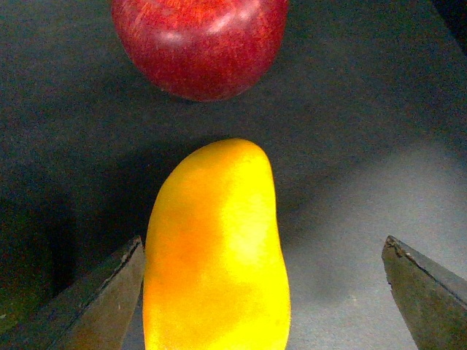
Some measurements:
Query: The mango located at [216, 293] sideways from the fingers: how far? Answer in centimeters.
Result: For the fingers to line up with the mango located at [216, 293], the hand should shift 1.4 cm left.
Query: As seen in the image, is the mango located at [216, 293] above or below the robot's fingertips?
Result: The mango located at [216, 293] appears below the robot's fingertips in the image.
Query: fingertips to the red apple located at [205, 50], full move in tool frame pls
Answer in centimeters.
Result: The hand-frame displacement from the fingertips to the red apple located at [205, 50] is 2.0 cm left, 5.5 cm up and 5.7 cm forward.
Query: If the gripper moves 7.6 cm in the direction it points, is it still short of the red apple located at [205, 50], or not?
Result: no
